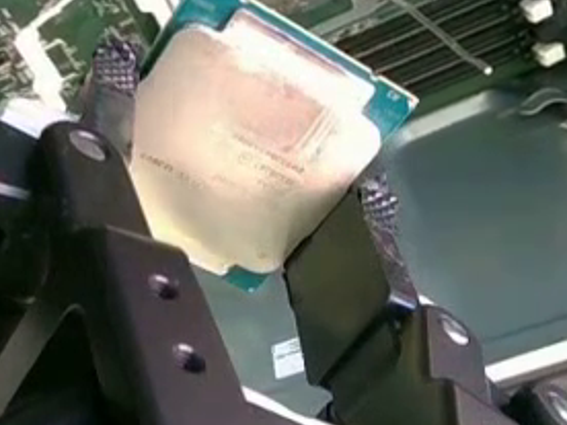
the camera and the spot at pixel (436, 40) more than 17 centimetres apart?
yes
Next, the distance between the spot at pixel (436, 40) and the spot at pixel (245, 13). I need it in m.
approximately 0.212 metres
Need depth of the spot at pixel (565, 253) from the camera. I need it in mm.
approximately 270 millimetres
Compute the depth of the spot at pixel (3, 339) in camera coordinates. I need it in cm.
approximately 10.3 centimetres
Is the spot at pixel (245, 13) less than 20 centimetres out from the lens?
yes
